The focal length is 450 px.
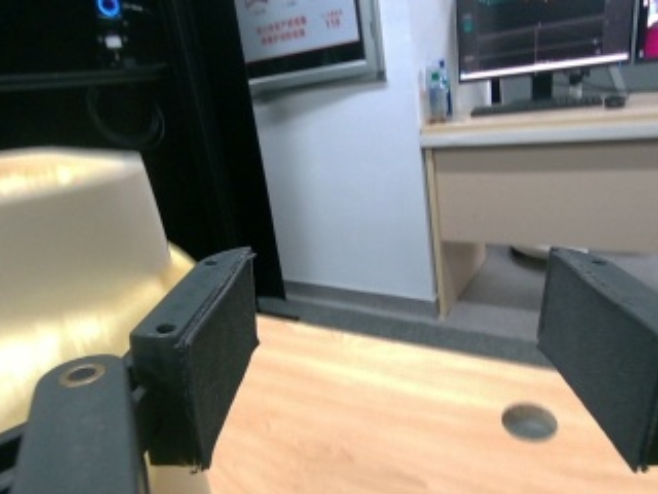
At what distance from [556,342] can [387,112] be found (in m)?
1.505

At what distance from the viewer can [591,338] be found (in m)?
0.081

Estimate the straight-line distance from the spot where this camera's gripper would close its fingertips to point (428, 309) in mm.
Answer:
1669

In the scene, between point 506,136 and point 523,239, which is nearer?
point 506,136

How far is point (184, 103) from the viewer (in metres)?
1.544

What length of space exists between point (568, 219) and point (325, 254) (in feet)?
3.158

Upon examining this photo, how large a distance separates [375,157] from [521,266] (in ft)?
2.935

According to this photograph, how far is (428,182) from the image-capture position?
5.039ft

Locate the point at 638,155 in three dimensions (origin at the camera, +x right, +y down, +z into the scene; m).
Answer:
(0.840, -0.249, 1.146)

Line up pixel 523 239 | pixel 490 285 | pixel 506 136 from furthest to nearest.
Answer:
pixel 490 285 → pixel 523 239 → pixel 506 136

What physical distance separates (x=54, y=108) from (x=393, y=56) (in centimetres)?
103.2

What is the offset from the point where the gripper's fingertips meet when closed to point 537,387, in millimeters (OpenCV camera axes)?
(199, 137, 333)

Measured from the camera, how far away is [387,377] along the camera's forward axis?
0.505 m

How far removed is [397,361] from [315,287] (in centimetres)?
148.9

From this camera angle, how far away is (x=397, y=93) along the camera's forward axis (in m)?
1.468

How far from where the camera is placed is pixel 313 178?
1.797m

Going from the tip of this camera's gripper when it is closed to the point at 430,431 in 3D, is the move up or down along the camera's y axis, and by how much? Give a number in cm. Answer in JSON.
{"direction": "down", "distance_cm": 16.7}

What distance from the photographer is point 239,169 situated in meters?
1.635

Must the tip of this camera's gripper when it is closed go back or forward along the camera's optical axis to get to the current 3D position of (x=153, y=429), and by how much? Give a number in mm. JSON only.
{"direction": "back", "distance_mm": 40}

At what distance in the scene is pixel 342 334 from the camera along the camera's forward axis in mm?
606

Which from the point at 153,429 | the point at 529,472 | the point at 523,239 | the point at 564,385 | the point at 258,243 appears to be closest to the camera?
the point at 153,429

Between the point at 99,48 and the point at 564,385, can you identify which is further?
the point at 99,48

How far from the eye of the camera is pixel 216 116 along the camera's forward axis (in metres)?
1.582

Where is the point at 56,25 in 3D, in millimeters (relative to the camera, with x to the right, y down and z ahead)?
(-763, -622, 1302)

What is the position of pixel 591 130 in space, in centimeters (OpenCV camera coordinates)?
(72.6, -32.2, 118.0)

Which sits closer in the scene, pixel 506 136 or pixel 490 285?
pixel 506 136

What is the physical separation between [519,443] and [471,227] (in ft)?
3.991
